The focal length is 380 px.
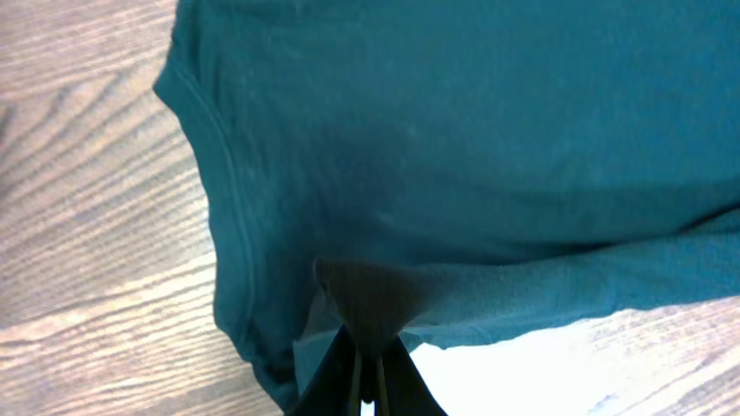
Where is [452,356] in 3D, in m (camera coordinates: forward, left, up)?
(0.228, -0.050, -0.090)

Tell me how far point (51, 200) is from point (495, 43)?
28.0 centimetres

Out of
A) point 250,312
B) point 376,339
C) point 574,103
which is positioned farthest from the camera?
point 574,103

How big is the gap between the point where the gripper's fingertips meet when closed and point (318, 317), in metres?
0.13

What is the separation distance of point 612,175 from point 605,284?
69 millimetres

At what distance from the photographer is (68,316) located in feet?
0.70

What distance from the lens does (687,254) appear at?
0.748 ft

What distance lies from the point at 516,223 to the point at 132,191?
0.23 m

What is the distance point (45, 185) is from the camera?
8.46 inches

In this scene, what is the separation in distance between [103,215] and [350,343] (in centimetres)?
20.6

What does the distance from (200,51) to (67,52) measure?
0.259 ft

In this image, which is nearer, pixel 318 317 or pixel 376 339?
pixel 376 339

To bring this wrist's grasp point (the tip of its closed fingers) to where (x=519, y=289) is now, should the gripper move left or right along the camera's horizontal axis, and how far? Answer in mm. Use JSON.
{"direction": "right", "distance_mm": 88}

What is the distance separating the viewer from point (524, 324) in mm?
227

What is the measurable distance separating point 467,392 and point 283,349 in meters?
0.11

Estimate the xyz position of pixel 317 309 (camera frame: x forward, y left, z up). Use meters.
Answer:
(0.217, 0.031, -0.058)

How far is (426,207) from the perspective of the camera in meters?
0.23

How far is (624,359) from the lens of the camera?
0.23 meters

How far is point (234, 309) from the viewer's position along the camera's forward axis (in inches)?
8.48

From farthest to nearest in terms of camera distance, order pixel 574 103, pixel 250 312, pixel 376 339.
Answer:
pixel 574 103 > pixel 250 312 > pixel 376 339

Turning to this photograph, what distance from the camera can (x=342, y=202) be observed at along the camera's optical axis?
0.23 metres

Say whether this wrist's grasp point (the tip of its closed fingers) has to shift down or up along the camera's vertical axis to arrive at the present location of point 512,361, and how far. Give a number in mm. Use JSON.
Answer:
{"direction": "down", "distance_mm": 60}

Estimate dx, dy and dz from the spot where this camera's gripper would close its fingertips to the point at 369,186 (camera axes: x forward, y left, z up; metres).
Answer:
(0.131, 0.000, 0.047)

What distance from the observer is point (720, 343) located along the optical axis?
23.9 cm

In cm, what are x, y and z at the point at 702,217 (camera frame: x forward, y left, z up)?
(23.6, -21.0, -0.6)
